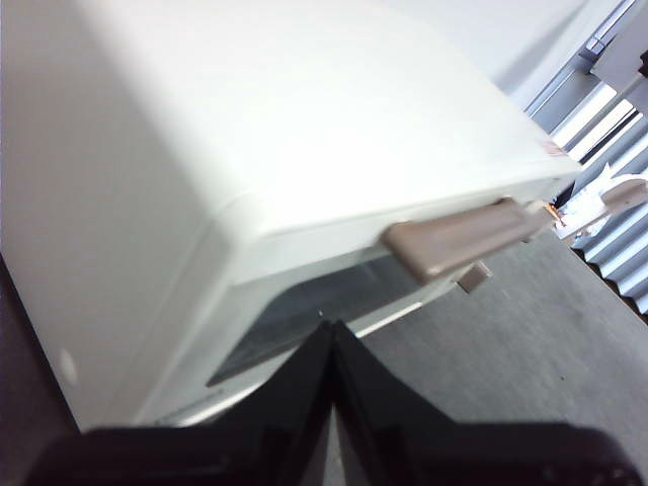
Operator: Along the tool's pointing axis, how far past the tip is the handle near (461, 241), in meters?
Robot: 0.096
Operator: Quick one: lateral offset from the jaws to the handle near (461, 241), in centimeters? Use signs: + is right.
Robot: 5.9
